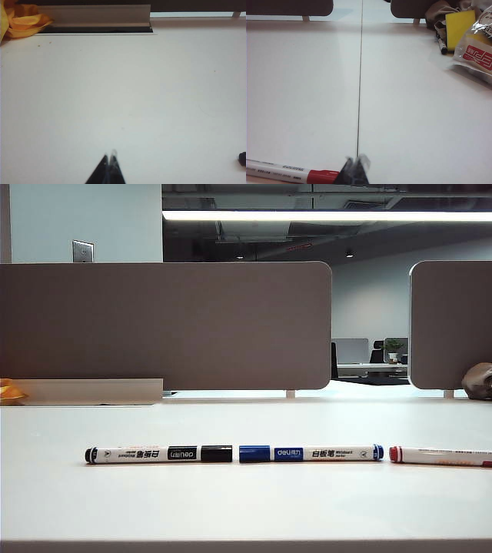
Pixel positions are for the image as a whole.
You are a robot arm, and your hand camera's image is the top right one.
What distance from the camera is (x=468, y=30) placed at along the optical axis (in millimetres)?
378

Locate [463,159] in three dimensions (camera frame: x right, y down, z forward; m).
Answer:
(0.116, 0.086, 0.222)

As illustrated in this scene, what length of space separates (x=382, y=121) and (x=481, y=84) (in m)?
0.233

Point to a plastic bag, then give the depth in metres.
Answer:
(476, 49), 0.356 metres

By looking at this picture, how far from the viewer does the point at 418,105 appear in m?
0.300

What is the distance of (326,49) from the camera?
0.462m

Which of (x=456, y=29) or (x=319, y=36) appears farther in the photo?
(x=319, y=36)

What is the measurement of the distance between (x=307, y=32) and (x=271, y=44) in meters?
0.121

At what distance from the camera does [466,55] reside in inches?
14.74

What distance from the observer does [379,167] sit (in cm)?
20.9

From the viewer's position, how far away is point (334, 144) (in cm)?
23.3

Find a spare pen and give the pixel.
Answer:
(442,43)

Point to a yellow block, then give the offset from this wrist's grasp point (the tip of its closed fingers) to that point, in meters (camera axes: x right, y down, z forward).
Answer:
(459, 26), offset (0.239, -0.207, 0.363)

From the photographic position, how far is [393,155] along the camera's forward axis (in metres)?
0.224

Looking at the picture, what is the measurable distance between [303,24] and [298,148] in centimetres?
50.4

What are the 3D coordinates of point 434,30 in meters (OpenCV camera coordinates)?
(0.221, -0.211, 0.610)

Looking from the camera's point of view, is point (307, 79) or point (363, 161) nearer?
point (363, 161)

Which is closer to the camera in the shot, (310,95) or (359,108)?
(359,108)

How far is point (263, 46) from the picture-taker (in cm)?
46.2

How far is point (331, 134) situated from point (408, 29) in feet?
1.604
